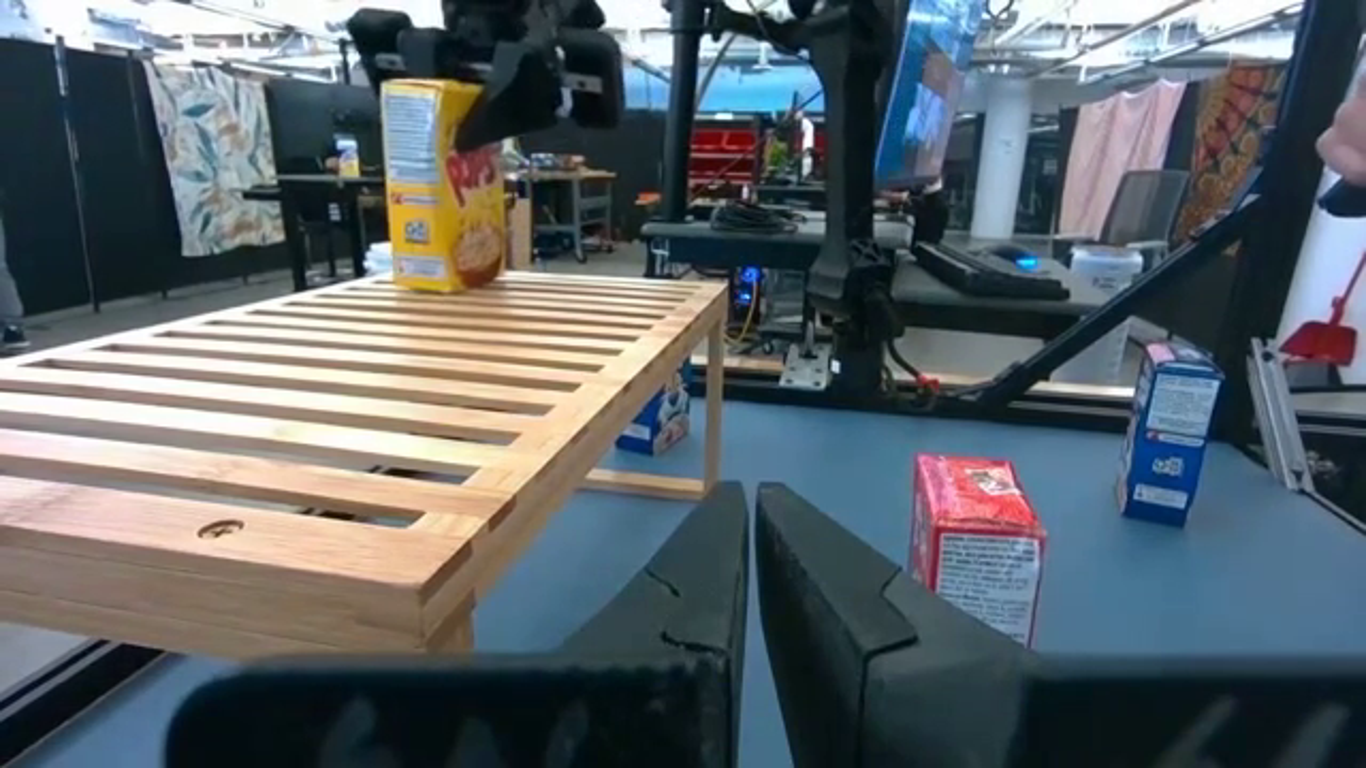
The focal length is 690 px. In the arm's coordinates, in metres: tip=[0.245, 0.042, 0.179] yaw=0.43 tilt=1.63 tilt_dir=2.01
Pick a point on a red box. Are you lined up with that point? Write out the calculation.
Red box: pixel (974, 521)
Going straight down, the gripper lands at: (744, 656)
Error right in the picture ~ 0.100 m
Error up in the picture ~ 0.140 m
Picture right, in the arm's axes = (cos(yaw), sin(yaw)) = (cos(0.43), sin(0.43)) = (0.909, 0.417)
Picture up, in the arm's axes = (-sin(yaw), cos(yaw)) = (-0.417, 0.909)
Move = error right * picture right + error up * picture up = 0.100 * (0.909, 0.417) + 0.140 * (-0.417, 0.909) = (0.033, 0.169) m
Goal = tip + move = (0.245, 0.042) + (0.033, 0.169) = (0.278, 0.211) m
Length of the move = sqrt(0.033**2 + 0.169**2) = 0.172 m
Lined up (within 0.02 m)? 0.172 >= 0.02, so no
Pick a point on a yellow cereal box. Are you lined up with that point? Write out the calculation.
Yellow cereal box: pixel (442, 182)
Going straight down, the gripper lands at: (744, 656)
Error right in the picture ~ -0.161 m
Error up in the picture ~ 0.331 m
Picture right, in the arm's axes = (cos(yaw), sin(yaw)) = (cos(0.43), sin(0.43)) = (0.909, 0.417)
Picture up, in the arm's axes = (-sin(yaw), cos(yaw)) = (-0.417, 0.909)
Move = error right * picture right + error up * picture up = -0.161 * (0.909, 0.417) + 0.331 * (-0.417, 0.909) = (-0.284, 0.234) m
Goal = tip + move = (0.245, 0.042) + (-0.284, 0.234) = (-0.039, 0.276) m
Length of the move = sqrt((-0.284)**2 + 0.234**2) = 0.368 m
Lined up (within 0.02 m)? 0.368 >= 0.02, so no
